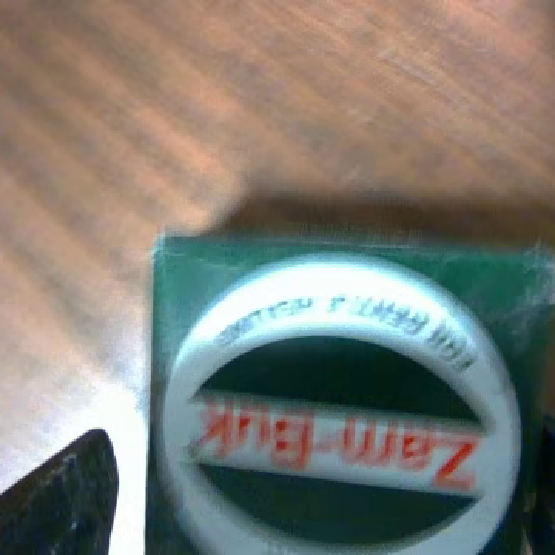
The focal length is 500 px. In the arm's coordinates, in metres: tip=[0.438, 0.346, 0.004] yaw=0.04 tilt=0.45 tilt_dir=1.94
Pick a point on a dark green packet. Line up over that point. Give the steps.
Dark green packet: pixel (318, 421)
Spot straight below the gripper: (293, 459)
Offset right in the image ≈ 0.007 m
Offset up in the image ≈ 0.013 m
Image right, in the arm's axes = (cos(yaw), sin(yaw)) = (cos(0.04), sin(0.04)) = (0.999, 0.040)
Image up, in the arm's axes = (-sin(yaw), cos(yaw)) = (-0.040, 0.999)
Move = offset right · image right + offset up · image up = 0.007 · (0.999, 0.040) + 0.013 · (-0.040, 0.999) = (0.006, 0.013) m
New position = tip + move = (0.438, 0.346) + (0.006, 0.013) = (0.444, 0.359) m
Distance to move = √(0.006² + 0.013²) = 0.014 m
Lined up already (within 0.02 m)? 0.014 < 0.02, so yes
